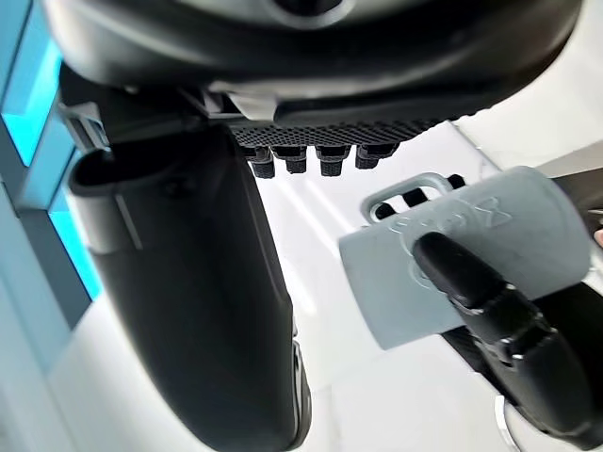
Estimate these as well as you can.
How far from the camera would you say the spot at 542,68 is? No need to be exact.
approximately 0.05 m

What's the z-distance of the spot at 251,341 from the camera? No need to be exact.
approximately 0.06 m

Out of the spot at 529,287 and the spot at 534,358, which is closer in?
the spot at 534,358

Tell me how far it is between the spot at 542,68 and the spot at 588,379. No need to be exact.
approximately 0.13 m

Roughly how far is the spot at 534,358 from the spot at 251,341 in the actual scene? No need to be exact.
approximately 0.10 m

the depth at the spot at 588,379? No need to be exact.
approximately 0.11 m

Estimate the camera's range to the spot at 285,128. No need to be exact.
approximately 0.07 m

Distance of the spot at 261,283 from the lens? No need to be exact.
approximately 0.06 m

